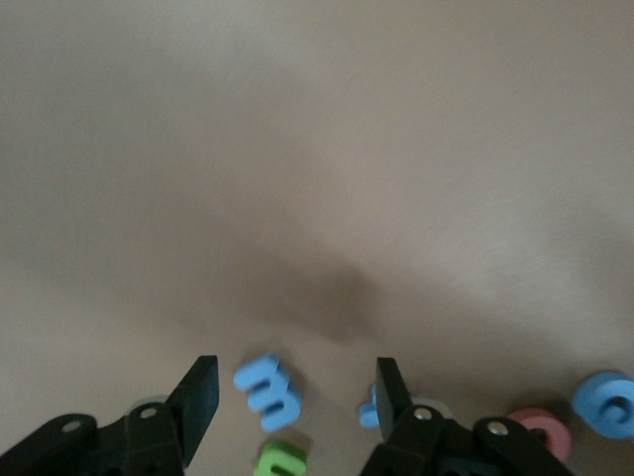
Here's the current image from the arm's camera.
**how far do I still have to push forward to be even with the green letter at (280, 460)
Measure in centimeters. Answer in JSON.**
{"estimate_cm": 3.1}

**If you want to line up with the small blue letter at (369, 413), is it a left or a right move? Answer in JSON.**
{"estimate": "right"}

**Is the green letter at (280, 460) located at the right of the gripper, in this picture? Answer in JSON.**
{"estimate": false}

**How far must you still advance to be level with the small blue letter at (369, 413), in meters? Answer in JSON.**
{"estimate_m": 0.026}

